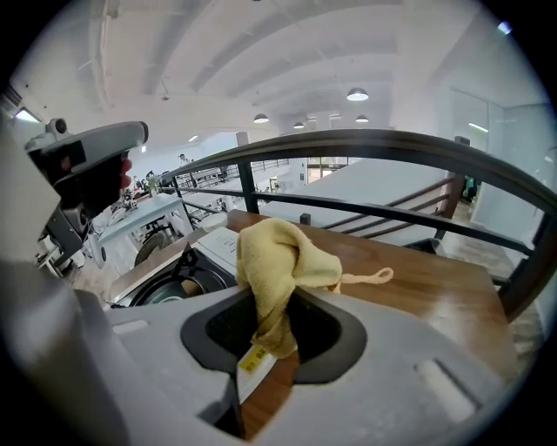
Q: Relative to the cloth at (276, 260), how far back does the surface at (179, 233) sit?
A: The surface at (179, 233) is 186.0 centimeters farther back.
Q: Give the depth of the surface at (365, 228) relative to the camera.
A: That's 170.0 centimeters.
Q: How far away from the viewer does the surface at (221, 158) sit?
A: Estimated at 63.2 centimeters.
